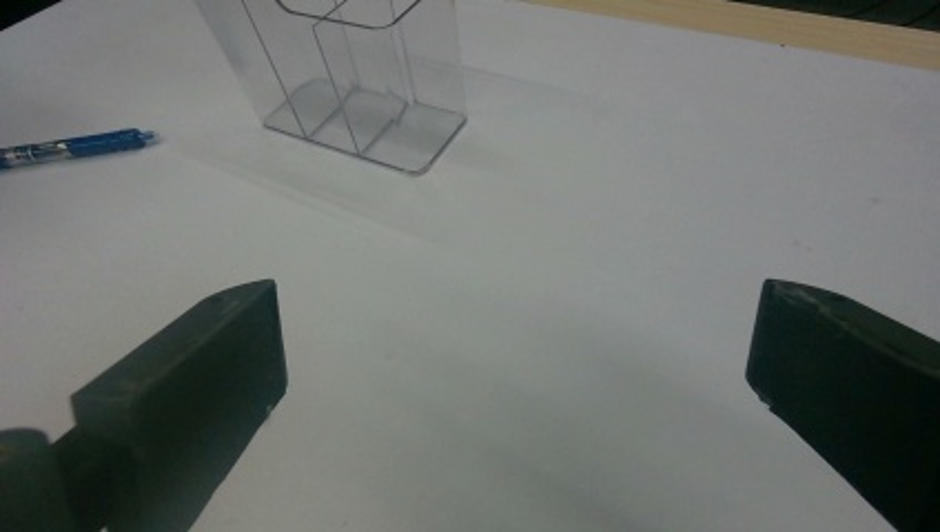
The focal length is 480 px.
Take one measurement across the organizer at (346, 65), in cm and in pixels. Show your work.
Actual size ≈ 13.0 cm
Opposite edges: (244, 86), (462, 86)
Size in pixels = 462 - 244 = 218 px
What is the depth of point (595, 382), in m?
0.192
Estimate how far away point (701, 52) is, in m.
0.320
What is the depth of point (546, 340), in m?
0.205
